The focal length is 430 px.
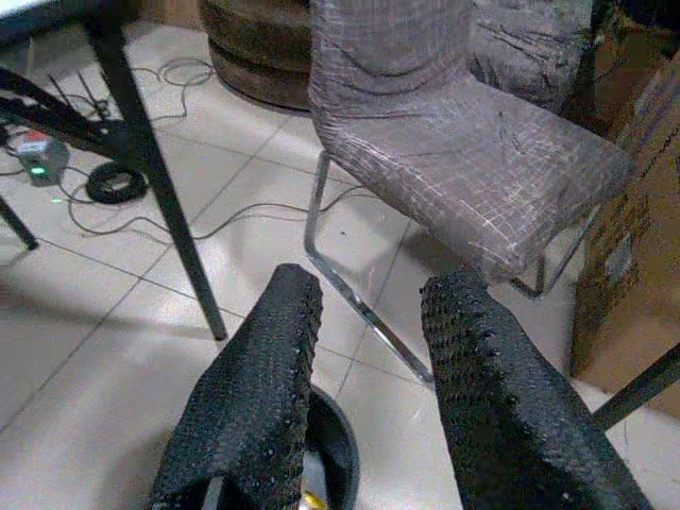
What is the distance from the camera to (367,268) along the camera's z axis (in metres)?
1.042

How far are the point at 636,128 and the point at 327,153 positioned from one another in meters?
0.763

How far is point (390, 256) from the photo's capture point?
1.068 metres

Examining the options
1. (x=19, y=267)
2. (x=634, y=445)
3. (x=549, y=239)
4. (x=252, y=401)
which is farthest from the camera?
(x=19, y=267)

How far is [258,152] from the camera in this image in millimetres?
1319

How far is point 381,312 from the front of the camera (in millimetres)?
964

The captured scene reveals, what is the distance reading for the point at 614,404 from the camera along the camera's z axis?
622 mm

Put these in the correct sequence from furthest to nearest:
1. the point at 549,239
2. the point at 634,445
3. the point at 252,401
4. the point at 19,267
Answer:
the point at 19,267
the point at 634,445
the point at 549,239
the point at 252,401

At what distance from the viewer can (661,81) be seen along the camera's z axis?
971 millimetres

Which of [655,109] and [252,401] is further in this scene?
[655,109]

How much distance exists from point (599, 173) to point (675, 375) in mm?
311

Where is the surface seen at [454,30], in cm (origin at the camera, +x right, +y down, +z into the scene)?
(22.2, -41.9, 82.5)

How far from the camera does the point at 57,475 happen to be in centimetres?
73.5

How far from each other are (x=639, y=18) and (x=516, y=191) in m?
0.990

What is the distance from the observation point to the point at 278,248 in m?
1.076

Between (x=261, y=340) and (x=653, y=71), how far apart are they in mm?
1538

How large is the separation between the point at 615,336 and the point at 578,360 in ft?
0.453

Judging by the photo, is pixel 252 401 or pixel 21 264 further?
pixel 21 264

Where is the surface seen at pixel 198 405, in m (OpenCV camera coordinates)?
(-0.020, 0.022, 0.062)

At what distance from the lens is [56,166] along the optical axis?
4.060 ft

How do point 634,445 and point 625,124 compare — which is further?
point 625,124

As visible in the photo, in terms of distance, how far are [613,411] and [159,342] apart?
0.821 metres

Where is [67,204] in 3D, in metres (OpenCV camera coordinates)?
(-0.737, -0.122, 1.178)
